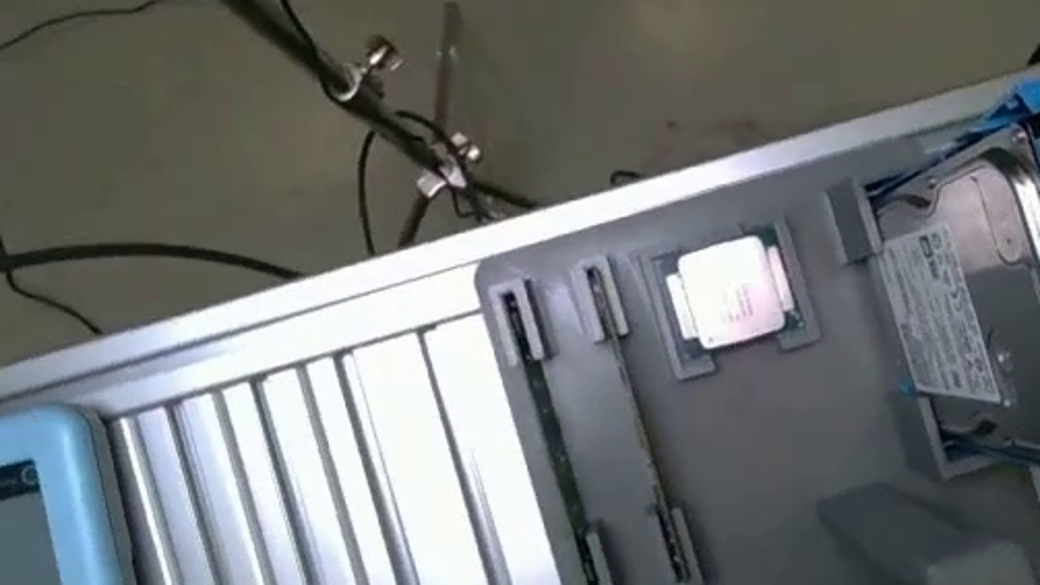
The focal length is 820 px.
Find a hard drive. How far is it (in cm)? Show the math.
Position in the image: (972, 263)
Endpoints: (942, 162), (1031, 460)
Span in the image = √((1031 − 942)² + (460 − 162)²) = 311 px
Actual span ≈ 9.7 cm
Distance from the camera = focal length × actual span / span in the image = 820 × 9.7 / 311 = 25.6 cm
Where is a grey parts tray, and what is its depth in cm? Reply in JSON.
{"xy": [794, 420], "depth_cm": 35.3}
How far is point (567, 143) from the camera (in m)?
1.232
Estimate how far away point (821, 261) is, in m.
0.355
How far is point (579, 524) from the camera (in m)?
0.341
